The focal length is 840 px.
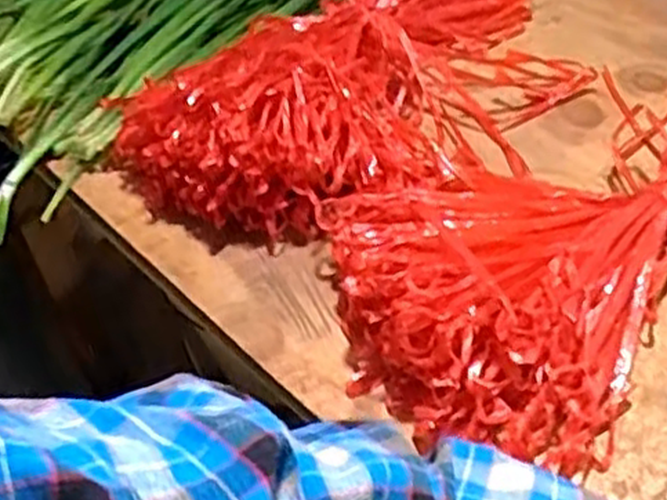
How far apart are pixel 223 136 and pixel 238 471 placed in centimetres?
30.5

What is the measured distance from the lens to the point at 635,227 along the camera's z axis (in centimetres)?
44.4

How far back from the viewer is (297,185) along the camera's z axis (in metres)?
0.490

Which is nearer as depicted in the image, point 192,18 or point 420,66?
point 420,66

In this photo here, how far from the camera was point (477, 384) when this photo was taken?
39.3 cm

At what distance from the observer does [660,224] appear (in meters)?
0.449

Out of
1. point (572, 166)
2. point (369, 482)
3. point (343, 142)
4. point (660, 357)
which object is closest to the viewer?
point (369, 482)

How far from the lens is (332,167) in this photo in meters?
0.488

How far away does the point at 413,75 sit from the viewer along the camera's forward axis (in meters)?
0.581

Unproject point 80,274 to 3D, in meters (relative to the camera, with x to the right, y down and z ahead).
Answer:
(-0.308, 0.029, 1.044)

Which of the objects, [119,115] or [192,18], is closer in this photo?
[119,115]

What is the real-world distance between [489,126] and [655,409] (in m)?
0.238

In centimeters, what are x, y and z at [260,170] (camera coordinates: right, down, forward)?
(-4.2, -4.6, 48.3)

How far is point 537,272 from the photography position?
0.416m

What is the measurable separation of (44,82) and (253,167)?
0.262m

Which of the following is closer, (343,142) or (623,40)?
(343,142)

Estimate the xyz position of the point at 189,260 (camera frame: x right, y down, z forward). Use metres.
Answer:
(-0.087, 0.006, 0.515)

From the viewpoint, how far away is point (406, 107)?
1.894ft

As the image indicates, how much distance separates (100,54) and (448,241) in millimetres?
380

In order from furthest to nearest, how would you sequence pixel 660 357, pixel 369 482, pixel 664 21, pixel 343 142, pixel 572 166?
pixel 664 21, pixel 572 166, pixel 343 142, pixel 660 357, pixel 369 482

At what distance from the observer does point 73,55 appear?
671 mm

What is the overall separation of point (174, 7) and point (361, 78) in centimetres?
23.2
